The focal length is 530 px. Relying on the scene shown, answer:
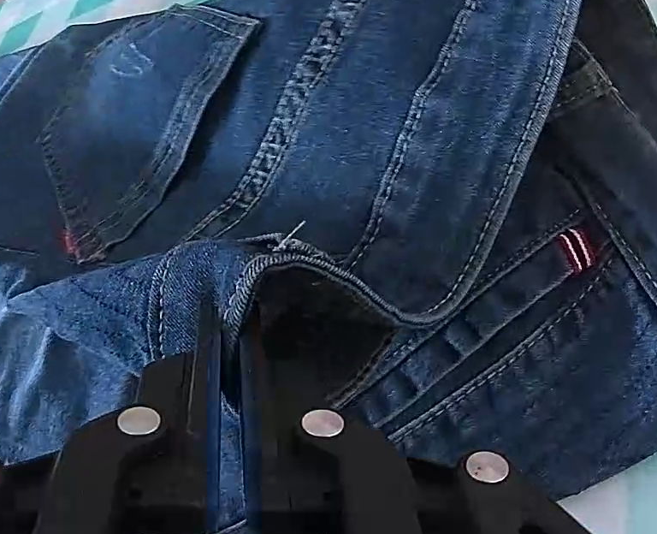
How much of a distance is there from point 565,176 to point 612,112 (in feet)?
0.116

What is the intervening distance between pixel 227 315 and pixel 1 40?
1.678 feet

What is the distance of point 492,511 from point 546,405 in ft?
0.282

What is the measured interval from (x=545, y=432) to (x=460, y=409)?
0.091 ft

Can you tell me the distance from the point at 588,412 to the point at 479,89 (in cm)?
11.2

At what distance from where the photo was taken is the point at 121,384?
19.6 centimetres

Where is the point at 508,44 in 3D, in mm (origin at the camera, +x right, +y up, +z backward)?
(68, 76, -171)

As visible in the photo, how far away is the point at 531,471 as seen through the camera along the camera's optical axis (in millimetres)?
142

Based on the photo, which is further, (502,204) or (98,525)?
(502,204)

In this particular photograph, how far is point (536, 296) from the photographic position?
162 millimetres

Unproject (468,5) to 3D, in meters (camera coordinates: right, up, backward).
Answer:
(0.058, 0.098, -0.183)

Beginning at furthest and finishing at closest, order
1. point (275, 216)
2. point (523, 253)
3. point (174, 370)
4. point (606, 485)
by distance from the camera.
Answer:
point (275, 216) > point (523, 253) > point (606, 485) > point (174, 370)

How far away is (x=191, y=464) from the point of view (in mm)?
76

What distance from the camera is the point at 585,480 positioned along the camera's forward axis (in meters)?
0.137

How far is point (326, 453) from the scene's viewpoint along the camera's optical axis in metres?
0.079

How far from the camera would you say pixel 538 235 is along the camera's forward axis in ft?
0.560

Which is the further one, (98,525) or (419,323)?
(419,323)

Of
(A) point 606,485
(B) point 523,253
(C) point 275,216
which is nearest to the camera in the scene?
(A) point 606,485

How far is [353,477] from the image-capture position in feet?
0.241

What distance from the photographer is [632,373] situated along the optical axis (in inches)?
5.44

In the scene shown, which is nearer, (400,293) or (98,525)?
(98,525)

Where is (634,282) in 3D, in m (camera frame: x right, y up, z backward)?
(0.102, -0.009, -0.154)
